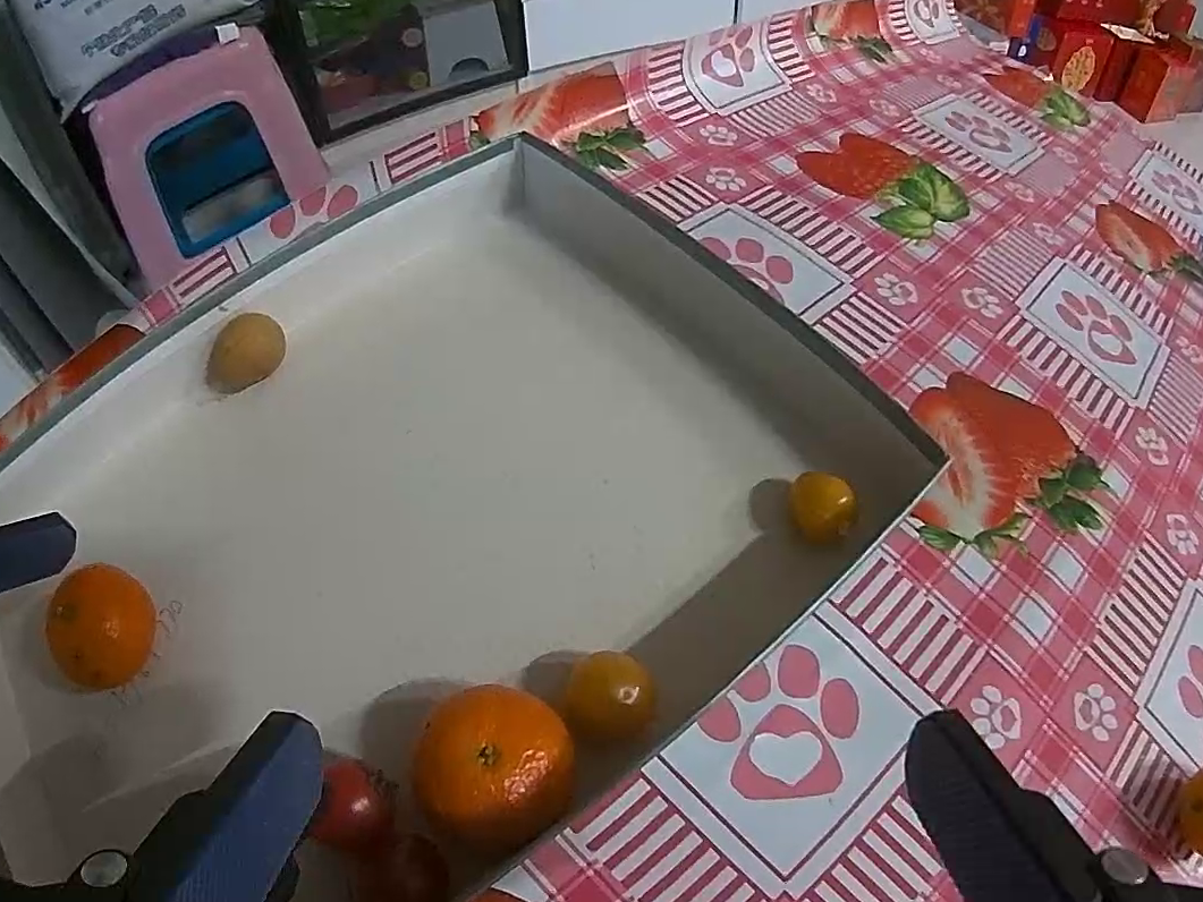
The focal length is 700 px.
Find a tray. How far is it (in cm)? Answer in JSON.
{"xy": [720, 262], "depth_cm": 21.7}
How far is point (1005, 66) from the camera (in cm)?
40.4
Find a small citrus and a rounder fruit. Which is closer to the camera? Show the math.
Small citrus: pixel (820, 504), depth ≈ 19.5 cm
Rounder fruit: pixel (247, 352), depth ≈ 22.0 cm
Compare the depths: 19.5 < 22.0
Answer: small citrus
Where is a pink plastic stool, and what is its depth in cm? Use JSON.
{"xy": [198, 155], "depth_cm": 79.1}
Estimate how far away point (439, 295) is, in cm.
25.5
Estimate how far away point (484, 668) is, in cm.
18.7
